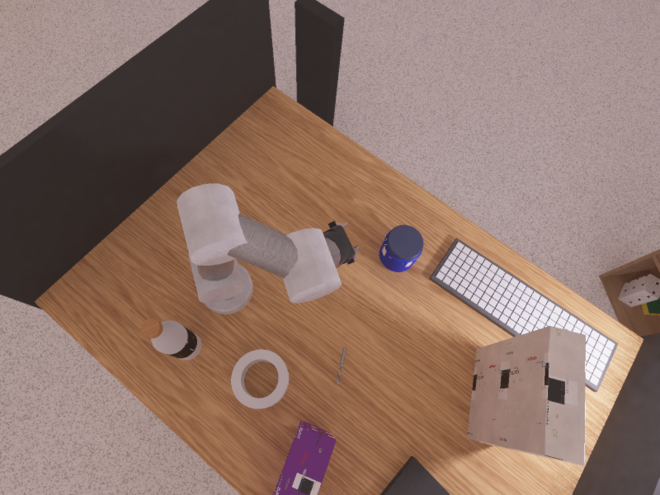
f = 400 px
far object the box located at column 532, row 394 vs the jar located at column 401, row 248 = jar
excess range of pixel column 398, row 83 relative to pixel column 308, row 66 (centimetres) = 50.8
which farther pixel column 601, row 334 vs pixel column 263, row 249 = pixel column 601, row 334
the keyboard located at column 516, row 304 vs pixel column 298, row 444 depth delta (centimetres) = 31.4
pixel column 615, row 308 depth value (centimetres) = 188.6
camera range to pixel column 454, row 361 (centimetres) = 90.7
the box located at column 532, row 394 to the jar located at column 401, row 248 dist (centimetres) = 37.8
